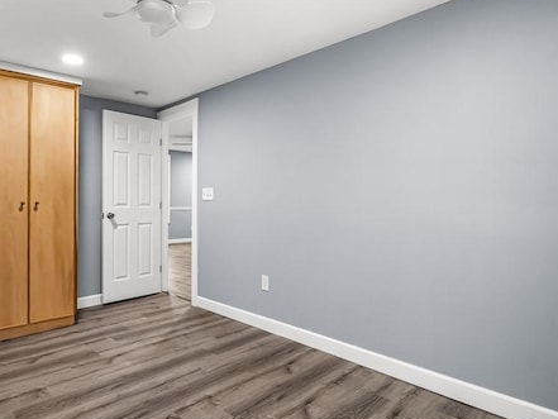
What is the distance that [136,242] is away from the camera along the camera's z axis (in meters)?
4.02

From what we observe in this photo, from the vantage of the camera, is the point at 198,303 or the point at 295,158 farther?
the point at 198,303

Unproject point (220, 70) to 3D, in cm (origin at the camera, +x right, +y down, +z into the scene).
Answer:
(-56, -130, 319)

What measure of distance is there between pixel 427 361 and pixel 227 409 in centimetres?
130

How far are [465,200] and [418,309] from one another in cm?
75

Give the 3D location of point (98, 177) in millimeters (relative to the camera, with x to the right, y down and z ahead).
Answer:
(-2104, -367, 3763)

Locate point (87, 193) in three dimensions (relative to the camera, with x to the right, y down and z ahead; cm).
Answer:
(-218, -19, 369)

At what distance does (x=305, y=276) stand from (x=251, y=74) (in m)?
1.98

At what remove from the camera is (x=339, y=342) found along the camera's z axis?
8.99 ft

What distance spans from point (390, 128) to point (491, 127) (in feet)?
1.90

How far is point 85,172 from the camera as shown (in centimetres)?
366

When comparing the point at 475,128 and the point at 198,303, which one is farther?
the point at 198,303

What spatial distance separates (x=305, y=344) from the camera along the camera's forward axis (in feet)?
9.61

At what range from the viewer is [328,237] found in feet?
9.27

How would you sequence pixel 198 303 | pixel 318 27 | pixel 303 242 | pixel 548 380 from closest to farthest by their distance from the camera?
1. pixel 548 380
2. pixel 318 27
3. pixel 303 242
4. pixel 198 303

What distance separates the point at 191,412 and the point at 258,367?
0.68 metres

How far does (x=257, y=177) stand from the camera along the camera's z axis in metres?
3.32

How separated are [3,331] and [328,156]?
123 inches

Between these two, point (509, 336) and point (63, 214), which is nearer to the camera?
point (509, 336)

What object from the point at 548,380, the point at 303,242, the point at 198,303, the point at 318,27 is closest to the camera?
the point at 548,380

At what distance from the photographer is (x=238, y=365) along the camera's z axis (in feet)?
8.20

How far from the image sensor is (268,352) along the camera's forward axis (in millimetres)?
2755

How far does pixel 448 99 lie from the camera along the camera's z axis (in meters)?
2.27
